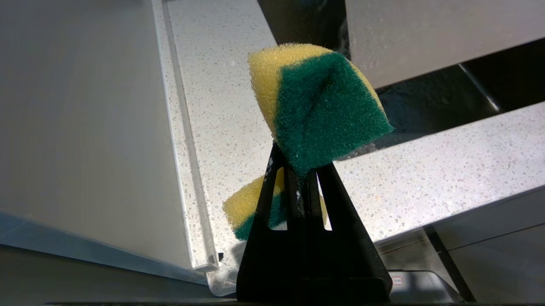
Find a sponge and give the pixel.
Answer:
[317, 106]

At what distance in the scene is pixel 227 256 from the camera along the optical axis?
28.2 cm

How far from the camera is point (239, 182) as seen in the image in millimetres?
325

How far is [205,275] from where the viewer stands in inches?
10.88
